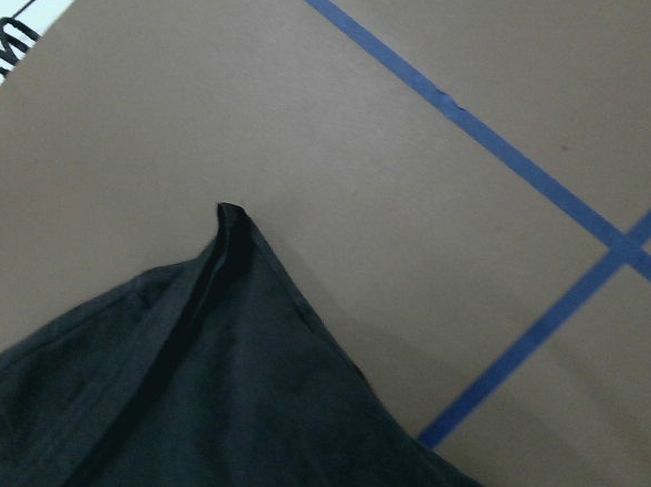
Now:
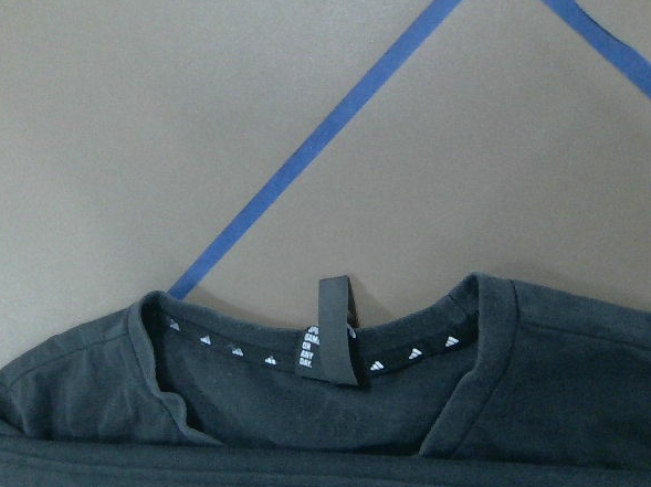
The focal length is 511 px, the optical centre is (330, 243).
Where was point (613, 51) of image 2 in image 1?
out of view
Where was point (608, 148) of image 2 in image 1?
out of view
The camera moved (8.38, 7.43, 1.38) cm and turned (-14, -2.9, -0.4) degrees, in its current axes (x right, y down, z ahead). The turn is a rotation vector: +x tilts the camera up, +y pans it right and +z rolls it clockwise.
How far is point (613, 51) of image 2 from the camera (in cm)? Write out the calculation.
Same point in image 1: out of view, so can't triangulate
Depth by eye ≈ 21.5 cm
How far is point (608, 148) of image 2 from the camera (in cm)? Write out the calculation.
Same point in image 1: out of view, so can't triangulate
Depth by eye ≈ 21.8 cm
